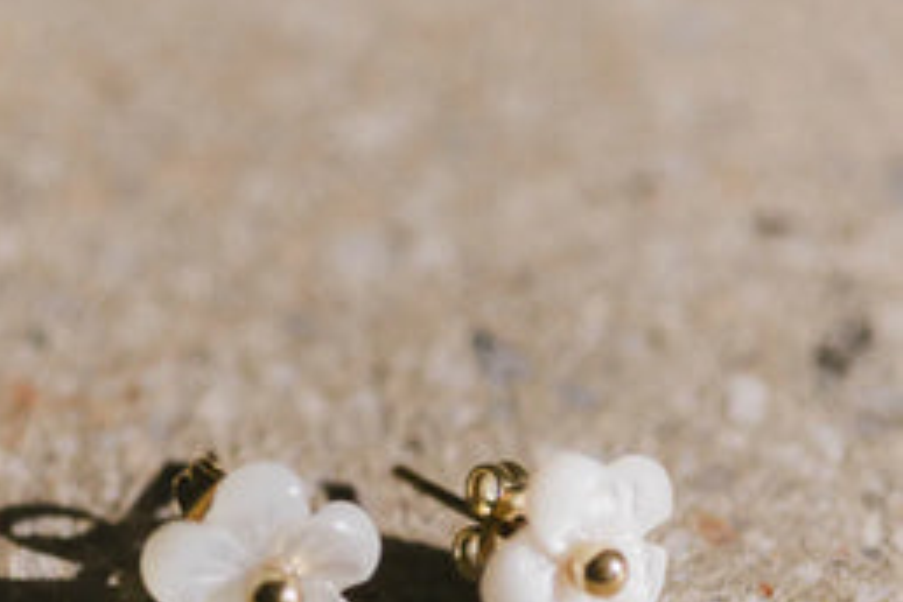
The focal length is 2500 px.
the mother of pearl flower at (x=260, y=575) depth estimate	11cm
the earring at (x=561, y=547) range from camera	11cm
